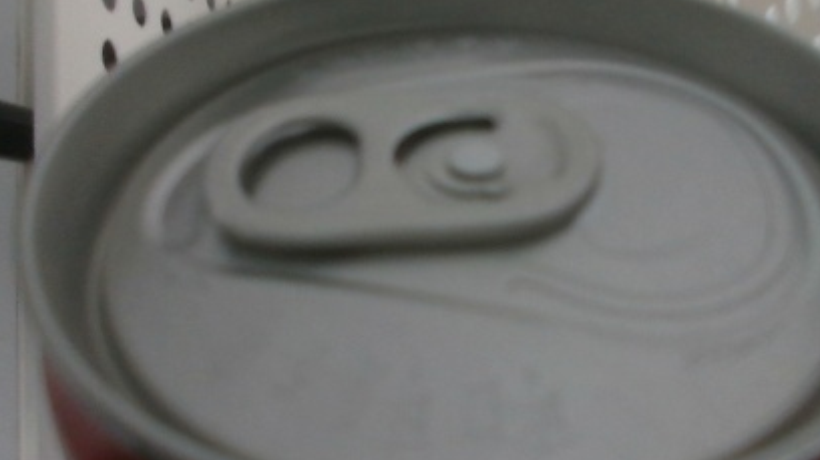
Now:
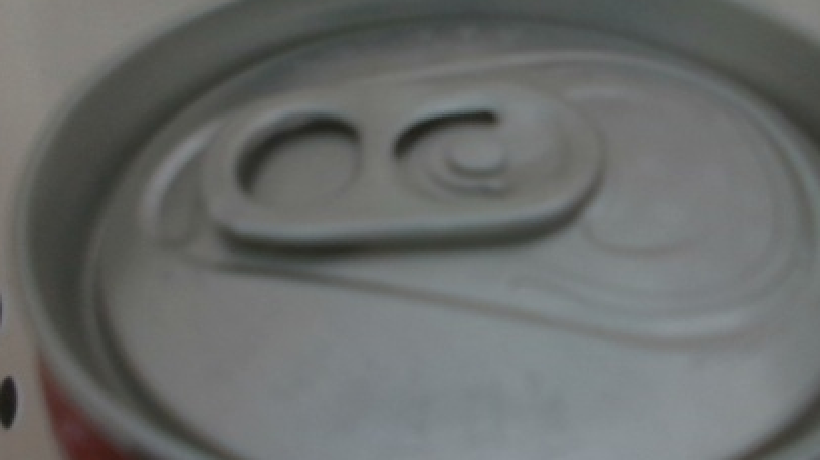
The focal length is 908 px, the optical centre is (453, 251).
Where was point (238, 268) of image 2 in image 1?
moved
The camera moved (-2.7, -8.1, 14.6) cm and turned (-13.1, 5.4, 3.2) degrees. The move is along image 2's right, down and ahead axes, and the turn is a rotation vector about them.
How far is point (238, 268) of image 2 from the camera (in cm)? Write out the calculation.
In image 1: it moved, so can't triangulate
Depth by eye ≈ 15.2 cm
